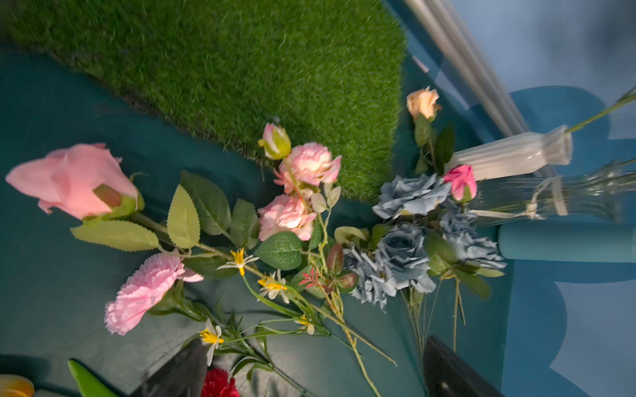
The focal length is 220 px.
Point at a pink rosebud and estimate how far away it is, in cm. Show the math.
Position in the image: (460, 177)
Edges: (456, 167), (464, 201)
Size in pixels = sqrt((464 - 456)**2 + (201 - 167)**2) = 35 px
Real size ~ 5.2 cm
Distance = focal length * real size / size in pixels = 220 * 5.2 / 35 = 32.7 cm
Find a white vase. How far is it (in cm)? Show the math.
Position in the image: (515, 154)
Edges: (505, 138), (513, 175)
Size in pixels = sqrt((513 - 505)**2 + (175 - 138)**2) = 38 px
Real size ~ 5.6 cm
Distance = focal length * real size / size in pixels = 220 * 5.6 / 38 = 32.4 cm
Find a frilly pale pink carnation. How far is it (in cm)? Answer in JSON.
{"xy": [146, 286], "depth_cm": 17.1}
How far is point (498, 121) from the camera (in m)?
0.437
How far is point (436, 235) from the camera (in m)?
0.277
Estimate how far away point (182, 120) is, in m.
0.213
